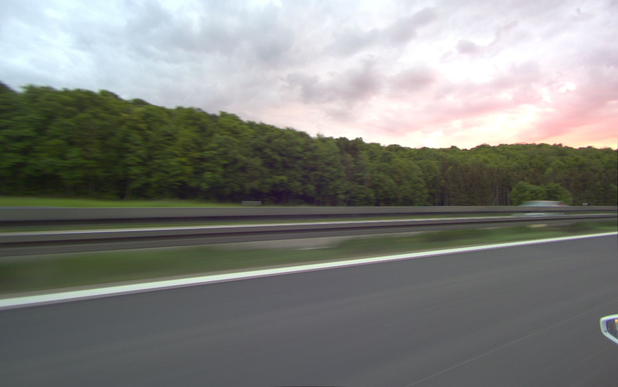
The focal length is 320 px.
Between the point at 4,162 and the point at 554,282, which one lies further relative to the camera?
the point at 4,162

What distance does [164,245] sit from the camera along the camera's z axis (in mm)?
5855

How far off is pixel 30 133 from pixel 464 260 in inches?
3959

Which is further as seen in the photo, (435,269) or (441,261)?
(441,261)

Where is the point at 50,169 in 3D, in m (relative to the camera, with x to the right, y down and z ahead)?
(-64.08, -6.14, 77.87)

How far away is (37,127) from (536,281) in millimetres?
104570

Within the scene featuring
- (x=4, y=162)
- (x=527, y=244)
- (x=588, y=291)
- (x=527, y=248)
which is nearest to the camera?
(x=588, y=291)

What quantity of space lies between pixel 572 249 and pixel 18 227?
549 inches

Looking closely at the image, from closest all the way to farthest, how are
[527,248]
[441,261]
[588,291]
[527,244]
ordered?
[588,291] < [441,261] < [527,248] < [527,244]

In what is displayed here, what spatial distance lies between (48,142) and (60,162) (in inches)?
241

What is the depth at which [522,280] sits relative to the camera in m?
5.82

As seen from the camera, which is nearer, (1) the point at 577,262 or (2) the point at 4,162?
(1) the point at 577,262

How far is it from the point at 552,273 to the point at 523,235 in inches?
238

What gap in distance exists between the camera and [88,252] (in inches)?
208

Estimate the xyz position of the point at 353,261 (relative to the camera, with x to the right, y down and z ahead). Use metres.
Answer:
(0.93, 1.39, 7.04)

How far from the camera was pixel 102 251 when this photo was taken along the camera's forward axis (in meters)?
5.41

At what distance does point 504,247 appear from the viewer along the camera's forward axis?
9385 mm

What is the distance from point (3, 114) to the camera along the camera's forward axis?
78183 millimetres

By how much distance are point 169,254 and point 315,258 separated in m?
3.22

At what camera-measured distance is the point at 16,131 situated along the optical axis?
7624 centimetres

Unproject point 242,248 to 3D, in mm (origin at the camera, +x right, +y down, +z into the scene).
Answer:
(-1874, 1361, 8580)

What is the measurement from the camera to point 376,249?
908cm

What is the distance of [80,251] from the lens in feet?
17.2
